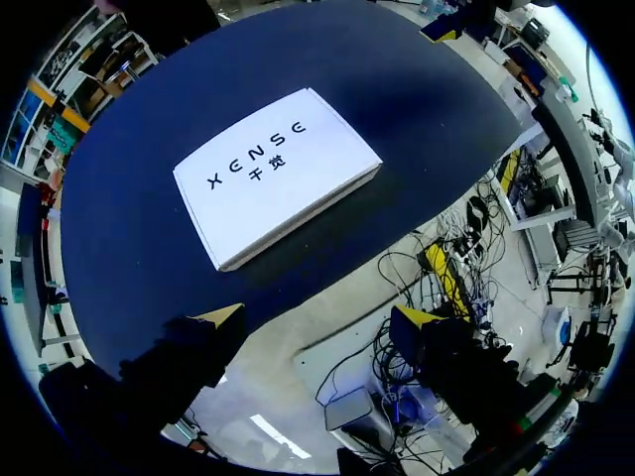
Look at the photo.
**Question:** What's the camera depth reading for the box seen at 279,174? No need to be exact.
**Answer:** ~20 cm.

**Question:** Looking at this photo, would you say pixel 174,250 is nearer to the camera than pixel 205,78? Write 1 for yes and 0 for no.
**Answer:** 1

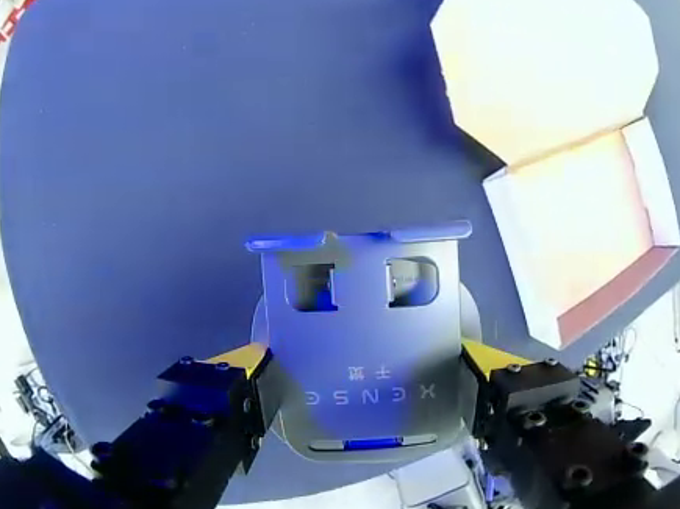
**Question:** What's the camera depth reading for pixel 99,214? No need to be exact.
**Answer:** ~23 cm.

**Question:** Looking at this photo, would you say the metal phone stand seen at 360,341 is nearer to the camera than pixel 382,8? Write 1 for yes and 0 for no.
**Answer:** 1

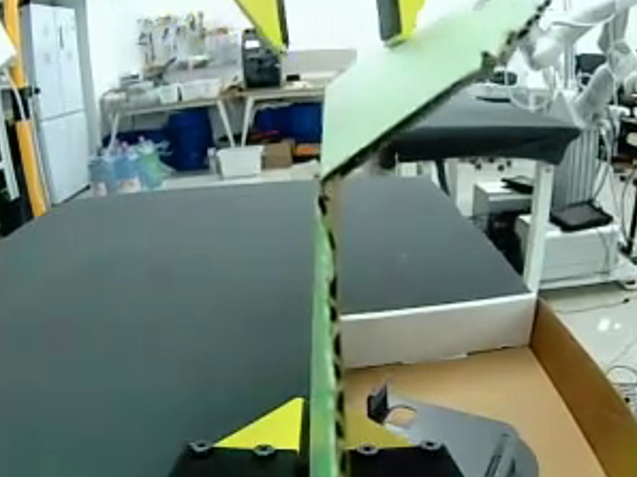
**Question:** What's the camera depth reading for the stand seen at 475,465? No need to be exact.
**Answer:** ~17 cm.

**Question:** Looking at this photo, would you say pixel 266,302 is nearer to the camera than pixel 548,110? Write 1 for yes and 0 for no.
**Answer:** 1

